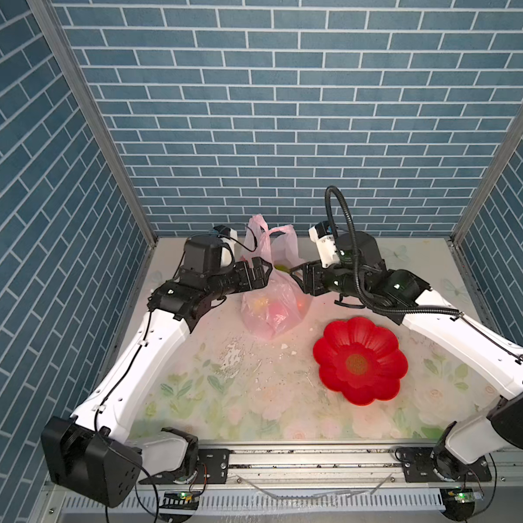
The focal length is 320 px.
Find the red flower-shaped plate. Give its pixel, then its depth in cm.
(362, 361), 92.3 cm
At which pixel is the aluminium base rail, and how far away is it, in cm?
(323, 483), 73.6 cm
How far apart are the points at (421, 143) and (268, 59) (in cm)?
50.4
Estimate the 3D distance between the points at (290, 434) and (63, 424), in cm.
54.2
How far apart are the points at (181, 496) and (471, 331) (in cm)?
72.1
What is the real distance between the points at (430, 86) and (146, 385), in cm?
95.2
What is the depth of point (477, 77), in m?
0.837
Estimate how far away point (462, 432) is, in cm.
60.3
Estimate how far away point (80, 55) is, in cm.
79.3
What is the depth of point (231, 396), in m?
0.857
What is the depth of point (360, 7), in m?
0.719
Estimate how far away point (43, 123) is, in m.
0.731
